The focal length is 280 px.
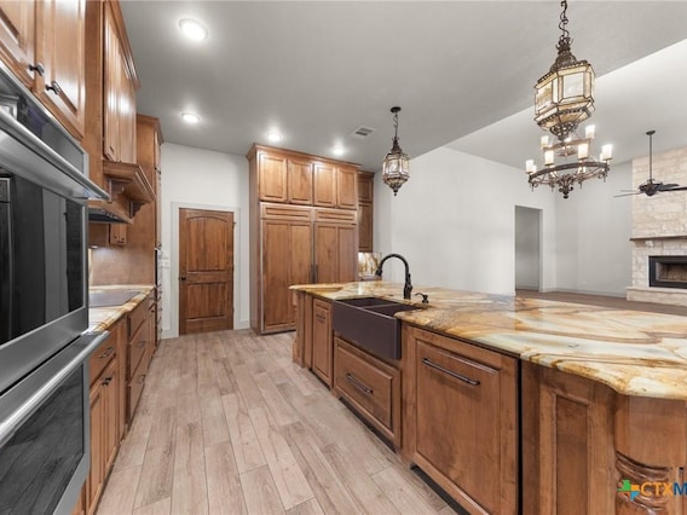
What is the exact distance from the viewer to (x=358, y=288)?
2899mm

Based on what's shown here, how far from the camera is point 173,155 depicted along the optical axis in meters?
4.24

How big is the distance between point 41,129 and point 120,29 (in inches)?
72.3

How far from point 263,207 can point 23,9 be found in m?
3.32

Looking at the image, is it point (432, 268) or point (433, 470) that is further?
point (432, 268)

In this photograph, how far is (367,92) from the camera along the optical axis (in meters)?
2.97

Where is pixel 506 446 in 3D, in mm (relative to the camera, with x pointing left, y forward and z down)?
(-601, 1075, 703)

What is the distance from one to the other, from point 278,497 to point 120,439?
1071mm

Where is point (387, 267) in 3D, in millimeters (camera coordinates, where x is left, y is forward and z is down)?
(-848, 5569, 199)

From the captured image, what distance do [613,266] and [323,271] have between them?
8.29m

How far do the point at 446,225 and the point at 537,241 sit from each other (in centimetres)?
493

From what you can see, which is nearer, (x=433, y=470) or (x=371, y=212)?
(x=433, y=470)

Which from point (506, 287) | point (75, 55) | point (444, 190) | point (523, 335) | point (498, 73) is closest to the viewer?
point (523, 335)

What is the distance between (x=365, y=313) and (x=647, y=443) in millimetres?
1264

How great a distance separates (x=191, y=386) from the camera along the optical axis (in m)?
2.60

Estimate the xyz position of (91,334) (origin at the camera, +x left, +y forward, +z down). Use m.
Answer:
(0.94, 1.03, 0.29)

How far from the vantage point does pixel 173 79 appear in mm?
2648

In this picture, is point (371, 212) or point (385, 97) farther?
point (371, 212)

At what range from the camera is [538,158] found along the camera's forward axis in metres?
6.85

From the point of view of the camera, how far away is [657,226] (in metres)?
6.64

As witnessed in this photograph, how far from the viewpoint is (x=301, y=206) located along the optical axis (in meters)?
4.58

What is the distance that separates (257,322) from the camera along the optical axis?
14.4 feet

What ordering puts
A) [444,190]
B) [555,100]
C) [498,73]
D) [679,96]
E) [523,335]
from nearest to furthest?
1. [523,335]
2. [555,100]
3. [498,73]
4. [679,96]
5. [444,190]
